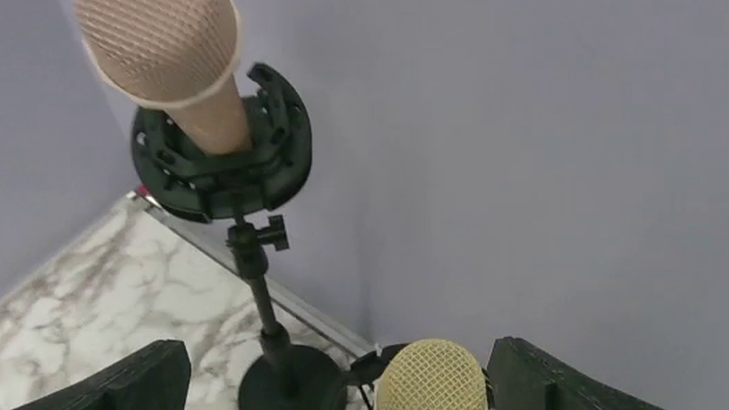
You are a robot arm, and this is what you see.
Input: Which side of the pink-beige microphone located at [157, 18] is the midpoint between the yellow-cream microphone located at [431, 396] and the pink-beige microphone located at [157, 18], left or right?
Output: Right.
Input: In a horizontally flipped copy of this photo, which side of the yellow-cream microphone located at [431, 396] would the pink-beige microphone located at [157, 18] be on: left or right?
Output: Right.
